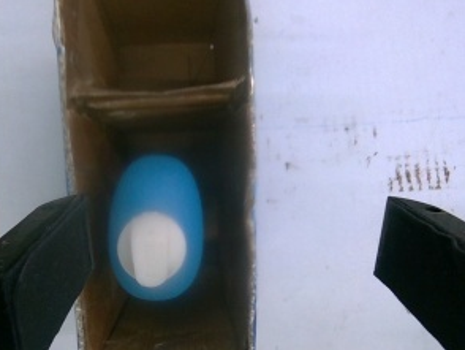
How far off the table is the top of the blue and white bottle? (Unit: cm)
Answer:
It reaches 20.3 centimeters.
